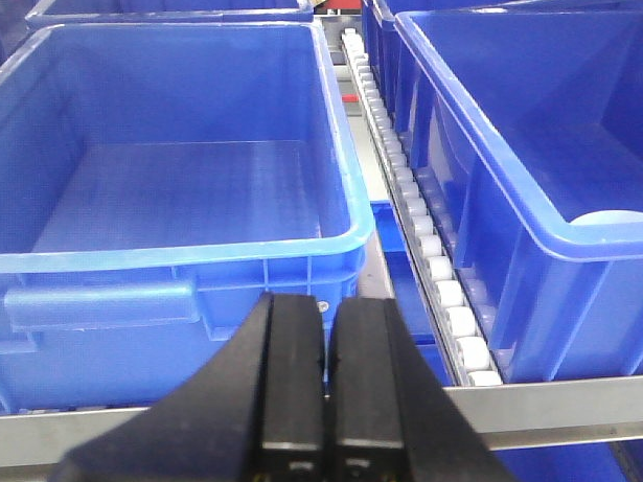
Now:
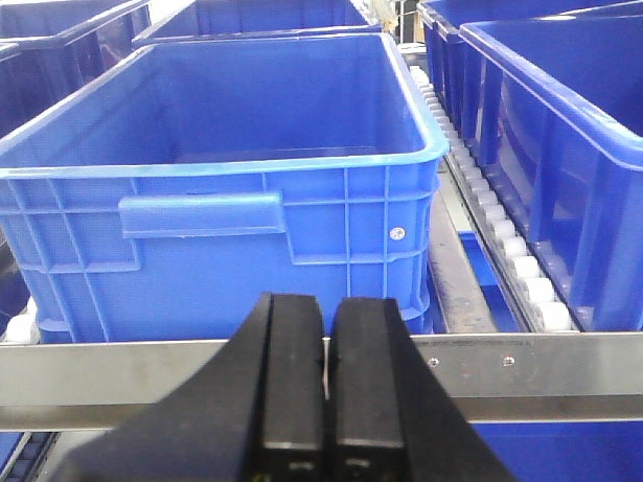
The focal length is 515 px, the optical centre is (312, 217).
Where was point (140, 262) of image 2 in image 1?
[37, 345]
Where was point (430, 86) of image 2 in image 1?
[365, 57]
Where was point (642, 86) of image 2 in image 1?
[571, 81]
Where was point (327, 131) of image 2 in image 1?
[255, 124]
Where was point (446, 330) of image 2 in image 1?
hidden
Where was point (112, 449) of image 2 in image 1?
on the gripper
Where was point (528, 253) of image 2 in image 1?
[453, 276]
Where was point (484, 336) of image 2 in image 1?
hidden
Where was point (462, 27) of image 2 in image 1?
[398, 18]
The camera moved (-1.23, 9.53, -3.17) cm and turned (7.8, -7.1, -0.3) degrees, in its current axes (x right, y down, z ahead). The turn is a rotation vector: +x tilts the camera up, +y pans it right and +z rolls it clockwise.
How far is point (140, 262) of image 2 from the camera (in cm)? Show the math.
Same point in image 1: (37, 345)
Lens distortion: small
Without the rotation = (37, 345) rotated by (-7.8, 7.1, 0.3) degrees = (104, 412)
Disparity in y = 412 - 262 = 150 px
Pixels from centre = 412 - 217 = 195 px
Depth = (focal length * move down - pixels from centre * move ahead) / disparity = (515 * 9.53 - 195 * (-3.17)) / 150 = (4907.95 - (-618.15)) / 150 = 5526.1 / 150 = 36.8 cm
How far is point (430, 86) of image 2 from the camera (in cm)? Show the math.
Same point in image 1: (365, 57)
Lens distortion: small
Without the rotation = (365, 57) rotated by (-7.8, 7.1, 0.3) degrees = (429, 129)
Disparity in y = 129 - 86 = 43 px
Pixels from centre = 129 - 217 = -88 px
Depth = (focal length * move down - pixels from centre * move ahead) / disparity = (515 * 9.53 - (-88) * (-3.17)) / 43 = (4907.95 - 278.96) / 43 = 4628.99 / 43 = 107.7 cm
